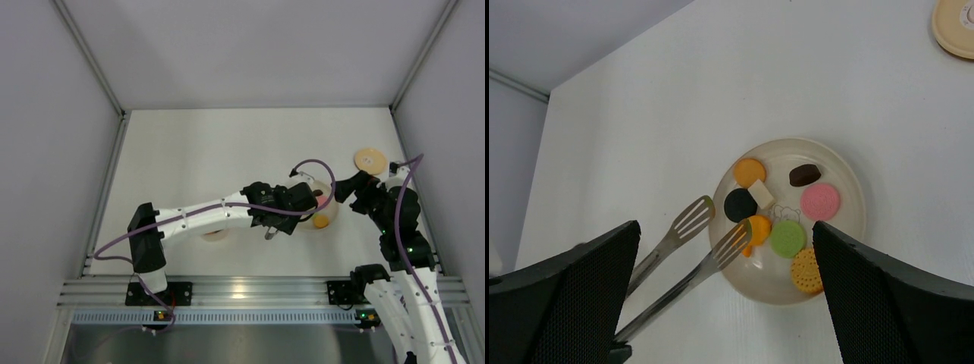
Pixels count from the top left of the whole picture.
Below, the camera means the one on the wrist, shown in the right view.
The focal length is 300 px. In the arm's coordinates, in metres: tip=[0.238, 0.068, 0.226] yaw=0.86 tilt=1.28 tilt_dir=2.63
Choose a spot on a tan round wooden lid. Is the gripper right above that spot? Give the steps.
Tan round wooden lid: at (955, 26)
Spot straight below the gripper: (837, 259)
Gap right in the image ≈ 0.152 m
Gap up in the image ≈ 0.228 m
Image right, in the arm's axes = (cos(yaw), sin(yaw)) = (cos(0.86), sin(0.86)) = (0.652, 0.758)
Image up, in the arm's axes = (-sin(yaw), cos(yaw)) = (-0.758, 0.652)
Move = gap right × image right + gap up × image up = 0.152 × (0.652, 0.758) + 0.228 × (-0.758, 0.652) = (-0.074, 0.264) m
New position = tip + move = (0.238, 0.068) + (-0.074, 0.264) = (0.164, 0.332) m
Distance to move = √((-0.074)² + 0.264²) = 0.274 m
Lined up (within 0.02 m)? 0.274 ≥ 0.02, so no
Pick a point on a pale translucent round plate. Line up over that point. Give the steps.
Pale translucent round plate: at (778, 156)
Spot straight below the gripper: (837, 259)
Gap right in the image ≈ -0.057 m
Gap up in the image ≈ 0.134 m
Image right, in the arm's axes = (cos(yaw), sin(yaw)) = (cos(0.86), sin(0.86)) = (0.652, 0.758)
Image up, in the arm's axes = (-sin(yaw), cos(yaw)) = (-0.758, 0.652)
Move = gap right × image right + gap up × image up = -0.057 × (0.652, 0.758) + 0.134 × (-0.758, 0.652) = (-0.139, 0.044) m
New position = tip + move = (0.238, 0.068) + (-0.139, 0.044) = (0.099, 0.112) m
Distance to move = √((-0.139)² + 0.044²) = 0.146 m
Lined up before moving (within 0.02 m)? 0.146 ≥ 0.02, so no
